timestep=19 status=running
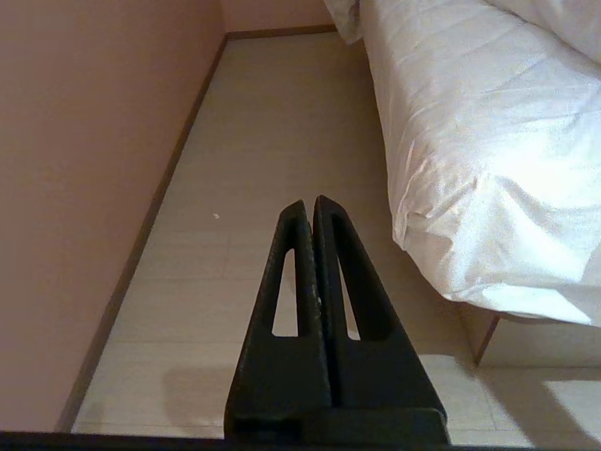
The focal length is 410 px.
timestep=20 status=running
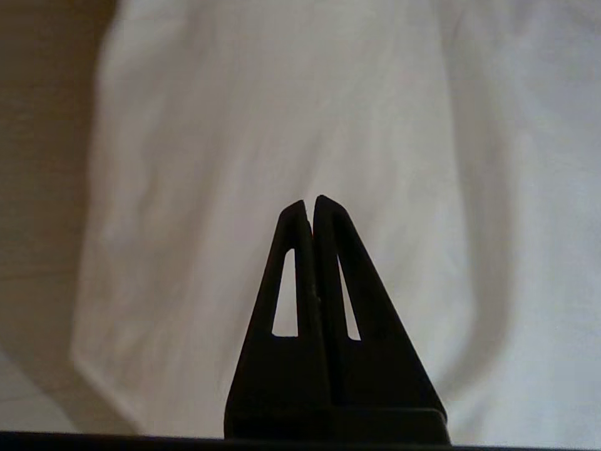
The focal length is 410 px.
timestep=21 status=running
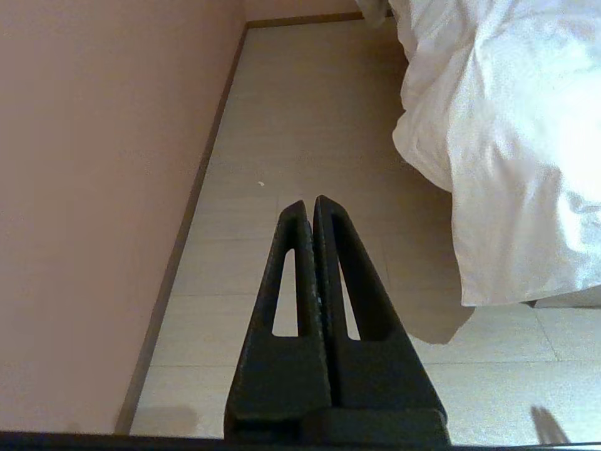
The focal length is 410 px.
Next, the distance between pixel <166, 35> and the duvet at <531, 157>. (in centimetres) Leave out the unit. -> 90.1
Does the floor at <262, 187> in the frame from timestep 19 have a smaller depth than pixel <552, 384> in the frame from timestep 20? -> Nope.
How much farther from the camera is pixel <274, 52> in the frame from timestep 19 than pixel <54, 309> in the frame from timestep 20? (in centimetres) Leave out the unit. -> 138.3
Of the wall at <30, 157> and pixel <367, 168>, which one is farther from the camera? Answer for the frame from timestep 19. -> pixel <367, 168>
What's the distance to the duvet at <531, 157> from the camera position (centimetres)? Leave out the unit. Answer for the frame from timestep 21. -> 55.5
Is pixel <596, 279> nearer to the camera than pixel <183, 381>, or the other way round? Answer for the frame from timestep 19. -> pixel <596, 279>
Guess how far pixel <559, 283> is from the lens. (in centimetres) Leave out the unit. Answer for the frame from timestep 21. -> 59.3
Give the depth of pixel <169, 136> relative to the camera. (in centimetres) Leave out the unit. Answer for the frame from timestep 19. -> 136.8
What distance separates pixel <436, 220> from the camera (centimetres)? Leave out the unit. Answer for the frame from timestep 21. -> 112.1
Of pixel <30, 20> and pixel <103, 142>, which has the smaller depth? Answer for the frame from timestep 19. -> pixel <30, 20>
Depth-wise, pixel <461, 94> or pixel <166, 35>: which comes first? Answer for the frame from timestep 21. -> pixel <461, 94>
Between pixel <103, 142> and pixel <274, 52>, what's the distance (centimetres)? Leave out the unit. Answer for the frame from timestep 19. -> 130.3
